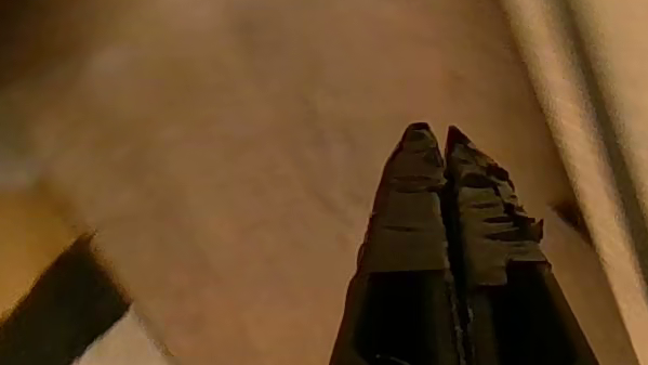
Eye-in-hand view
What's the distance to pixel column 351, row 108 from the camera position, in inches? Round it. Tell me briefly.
About 26 inches.
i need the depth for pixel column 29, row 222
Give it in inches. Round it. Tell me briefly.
27 inches, roughly.
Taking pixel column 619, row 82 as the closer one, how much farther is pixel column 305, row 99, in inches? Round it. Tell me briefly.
By about 11 inches.
